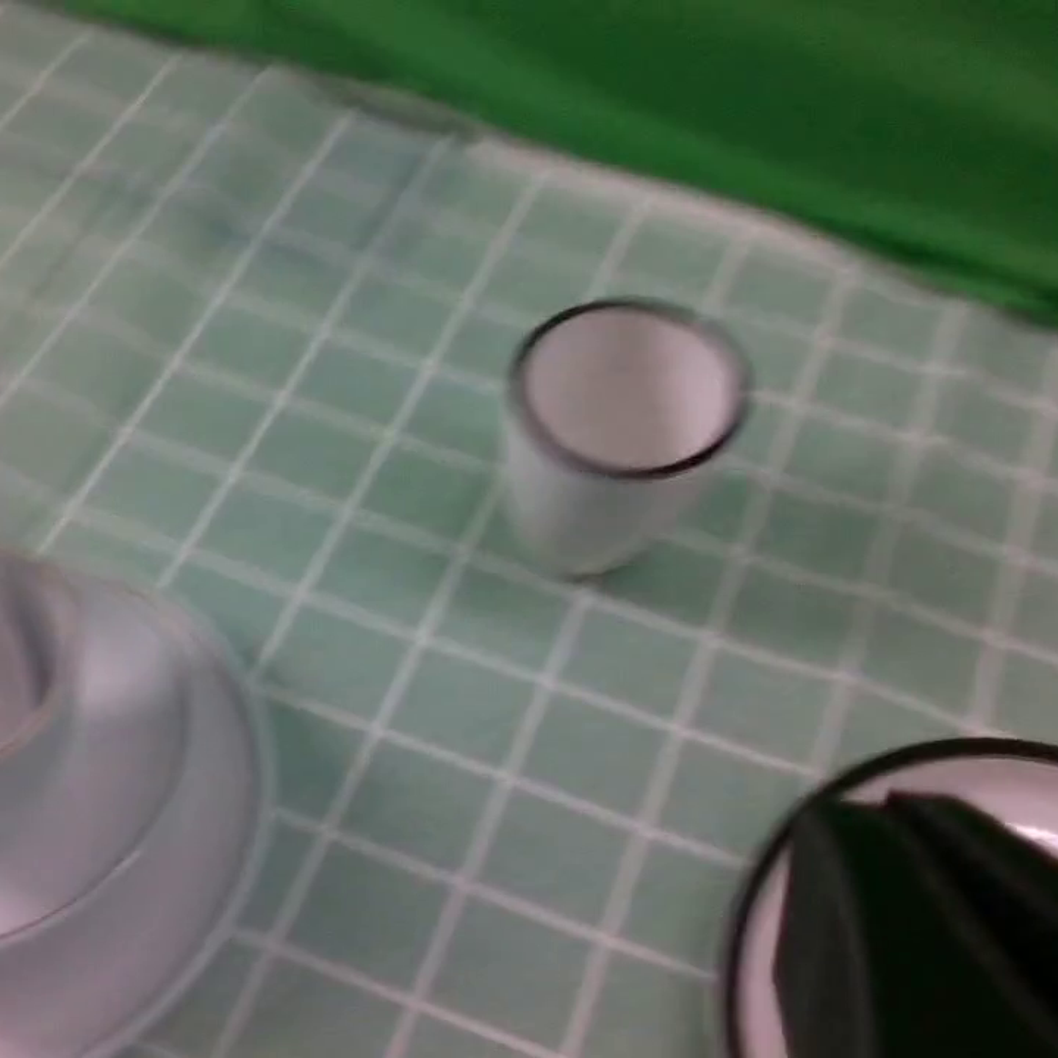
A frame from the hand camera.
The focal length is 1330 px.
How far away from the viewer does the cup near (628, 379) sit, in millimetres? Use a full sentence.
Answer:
The cup near (628, 379) is at a depth of 451 millimetres.
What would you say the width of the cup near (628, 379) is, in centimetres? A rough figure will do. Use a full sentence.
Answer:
The width of the cup near (628, 379) is 7 centimetres.
